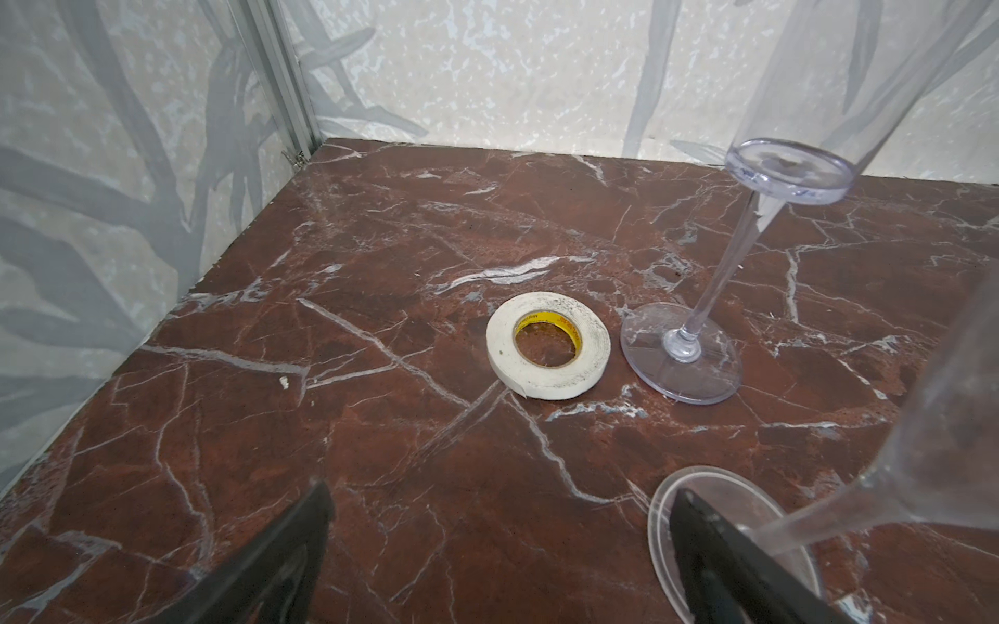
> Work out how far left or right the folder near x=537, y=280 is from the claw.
I can't spot any folder.
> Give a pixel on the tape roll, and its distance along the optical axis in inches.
x=549, y=346, 8.6 inches
